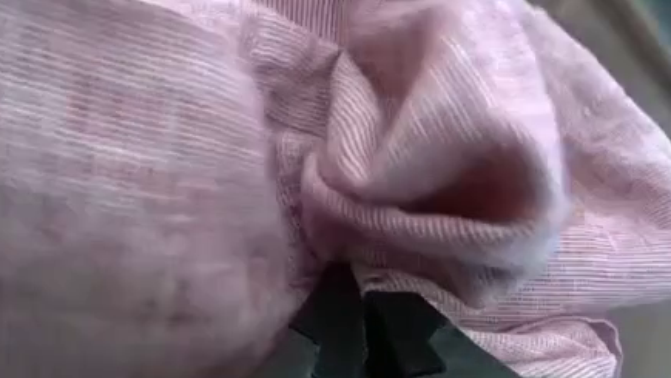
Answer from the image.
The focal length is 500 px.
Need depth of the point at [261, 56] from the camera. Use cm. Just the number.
11.7
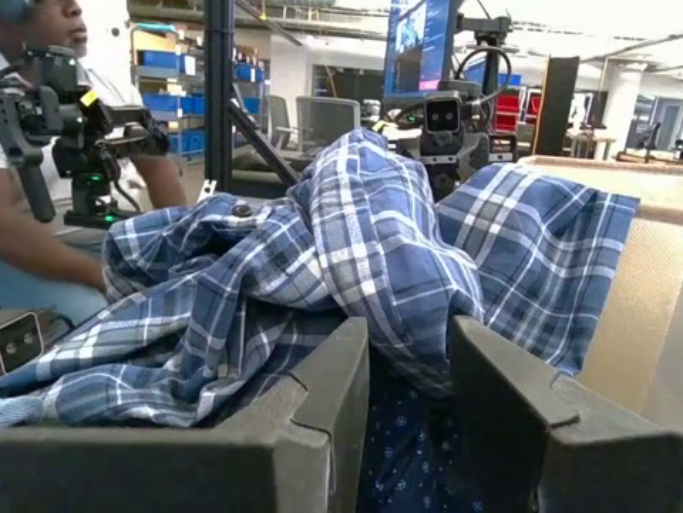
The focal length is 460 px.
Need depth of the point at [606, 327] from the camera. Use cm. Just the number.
27.0
